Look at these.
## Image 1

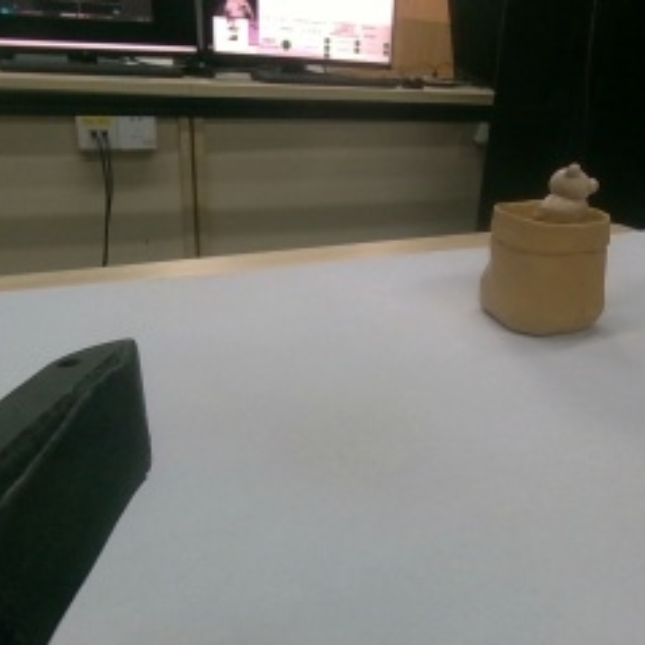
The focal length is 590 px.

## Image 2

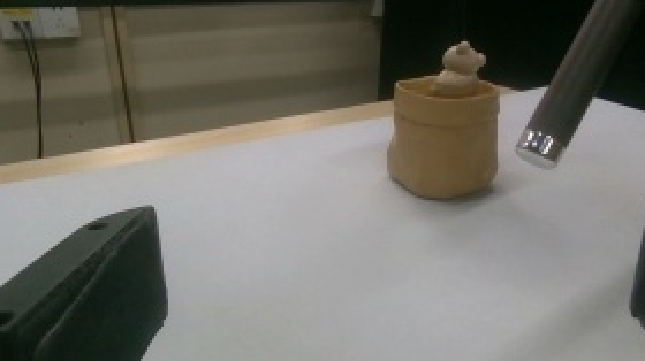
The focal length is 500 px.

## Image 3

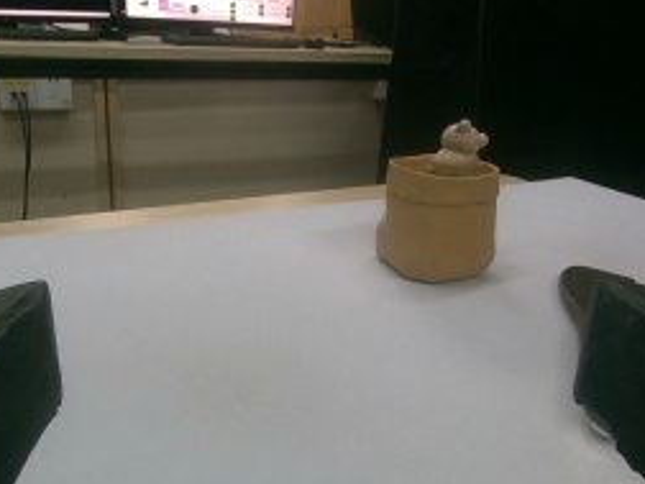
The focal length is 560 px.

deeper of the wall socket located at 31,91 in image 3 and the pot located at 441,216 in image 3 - the wall socket
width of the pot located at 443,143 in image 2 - 75 mm
